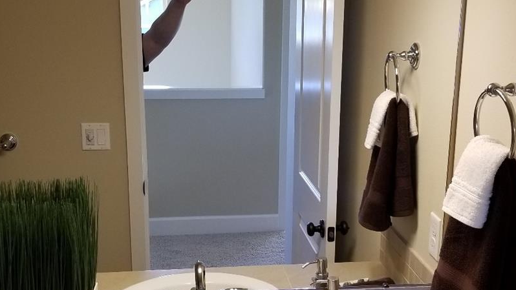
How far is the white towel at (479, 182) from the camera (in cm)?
143.9
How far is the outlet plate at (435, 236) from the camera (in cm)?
193.8
